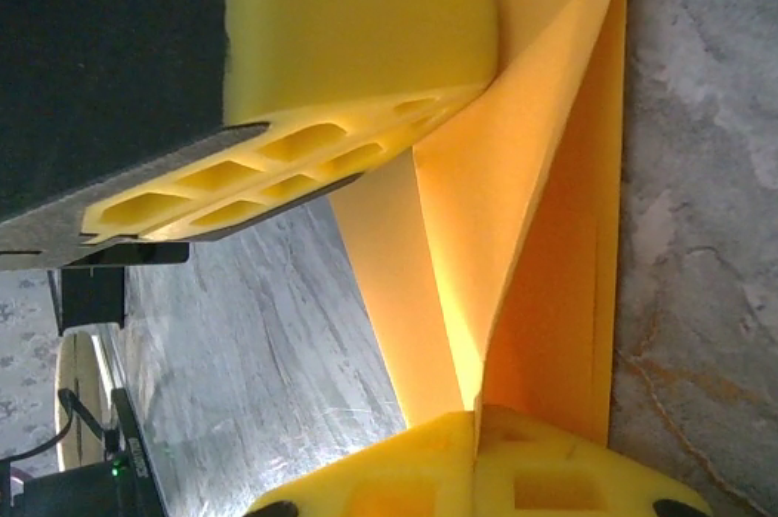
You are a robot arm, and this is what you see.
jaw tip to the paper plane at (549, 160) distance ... 4.6 cm
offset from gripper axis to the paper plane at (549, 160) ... 1.0 cm to the right, then 4.4 cm up
